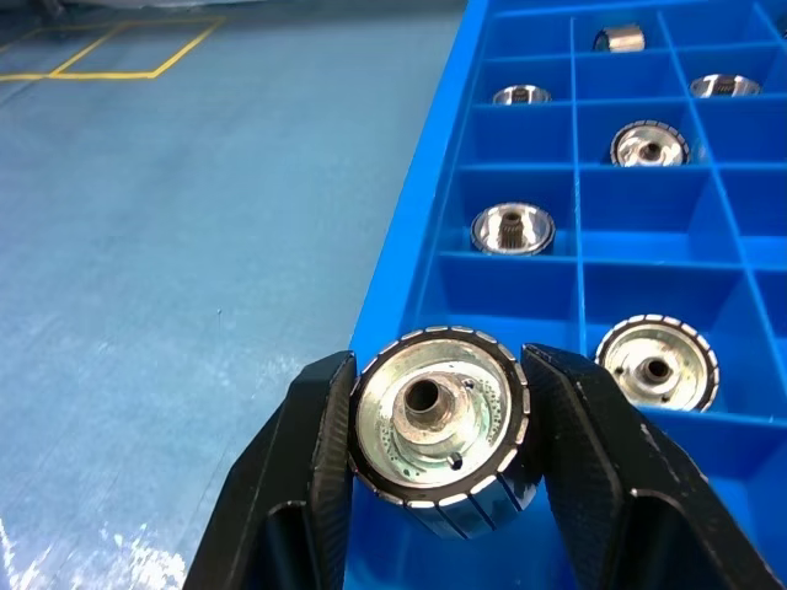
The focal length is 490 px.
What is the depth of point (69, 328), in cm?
30.3
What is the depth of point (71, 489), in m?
0.23
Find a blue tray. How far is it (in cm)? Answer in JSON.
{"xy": [684, 242], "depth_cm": 21.8}
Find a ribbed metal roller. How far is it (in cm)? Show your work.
Pixel: (440, 402)
Edge pixels: (429, 329), (451, 536)
Span in pixels = √((451 - 429)² + (536 - 329)²) = 208 px
Actual span ≈ 4.1 cm
Depth = focal length · actual span / span in pixels = 490 · 4.1 / 208 = 9.7 cm
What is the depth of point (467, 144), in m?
0.24
